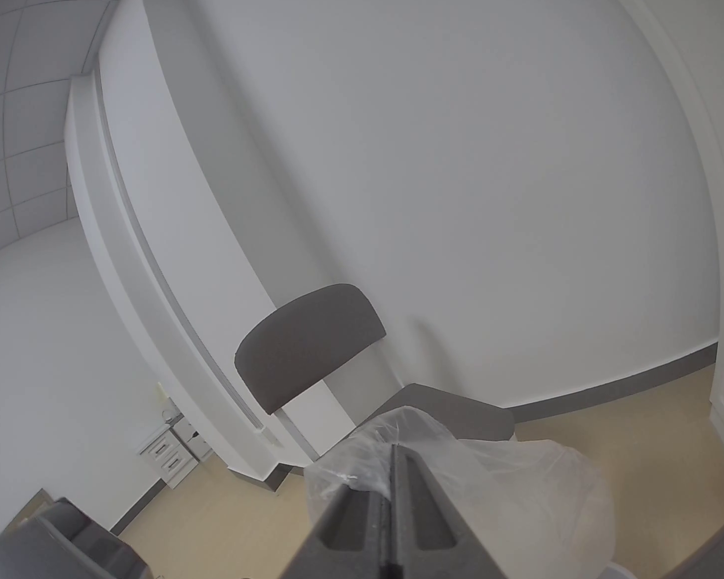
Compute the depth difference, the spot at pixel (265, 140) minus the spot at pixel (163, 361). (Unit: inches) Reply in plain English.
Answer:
-7.2 in, approximately.
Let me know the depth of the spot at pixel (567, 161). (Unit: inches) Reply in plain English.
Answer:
About 19.5 in from the camera.
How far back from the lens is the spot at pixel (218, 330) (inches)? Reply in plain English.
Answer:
Approximately 36.3 in.
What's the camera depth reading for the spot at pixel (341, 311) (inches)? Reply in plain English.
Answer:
It's roughly 26.4 in from the lens.
